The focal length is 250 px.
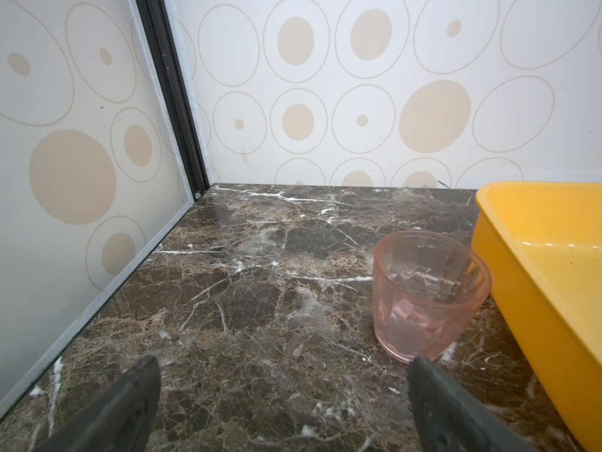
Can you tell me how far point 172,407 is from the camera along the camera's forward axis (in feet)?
0.60

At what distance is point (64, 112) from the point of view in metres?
0.27

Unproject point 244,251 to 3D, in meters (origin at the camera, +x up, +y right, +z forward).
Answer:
(-0.030, -0.074, 0.324)

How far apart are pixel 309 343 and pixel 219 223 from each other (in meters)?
0.23

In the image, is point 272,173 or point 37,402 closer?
point 37,402

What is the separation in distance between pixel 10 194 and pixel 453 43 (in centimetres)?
56.3

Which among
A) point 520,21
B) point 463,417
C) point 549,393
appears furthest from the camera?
point 520,21

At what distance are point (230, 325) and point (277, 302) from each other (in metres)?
0.05

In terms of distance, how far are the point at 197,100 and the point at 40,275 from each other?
1.128 feet

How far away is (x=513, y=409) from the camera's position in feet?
0.60

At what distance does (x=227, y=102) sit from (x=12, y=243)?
34.8 cm

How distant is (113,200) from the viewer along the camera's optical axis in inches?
13.28

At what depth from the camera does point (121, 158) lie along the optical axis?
0.35m

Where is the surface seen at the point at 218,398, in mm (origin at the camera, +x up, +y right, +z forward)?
(-122, -63, 188)

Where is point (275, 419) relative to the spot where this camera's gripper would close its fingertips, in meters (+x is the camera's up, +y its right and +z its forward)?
(-0.077, -0.012, 0.084)

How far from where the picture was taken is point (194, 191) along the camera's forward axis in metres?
0.52

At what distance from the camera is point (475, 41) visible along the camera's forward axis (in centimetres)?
37.6

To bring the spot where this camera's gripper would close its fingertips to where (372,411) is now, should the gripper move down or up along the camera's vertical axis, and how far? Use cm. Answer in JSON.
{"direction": "down", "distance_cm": 7.1}

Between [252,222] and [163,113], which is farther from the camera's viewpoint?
[163,113]

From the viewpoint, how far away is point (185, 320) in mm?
243

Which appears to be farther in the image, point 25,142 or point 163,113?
point 163,113

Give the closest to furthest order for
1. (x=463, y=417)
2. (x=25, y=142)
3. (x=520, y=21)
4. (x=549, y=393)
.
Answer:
1. (x=463, y=417)
2. (x=549, y=393)
3. (x=25, y=142)
4. (x=520, y=21)

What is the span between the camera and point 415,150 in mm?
458

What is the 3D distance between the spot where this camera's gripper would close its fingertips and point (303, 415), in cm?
11.4

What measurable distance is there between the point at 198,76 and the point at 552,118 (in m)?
0.57

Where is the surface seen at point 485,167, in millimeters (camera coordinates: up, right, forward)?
(94, 315, 458)

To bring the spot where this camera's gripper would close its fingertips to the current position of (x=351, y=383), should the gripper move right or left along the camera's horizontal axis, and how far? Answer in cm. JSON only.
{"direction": "right", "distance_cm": 4.5}
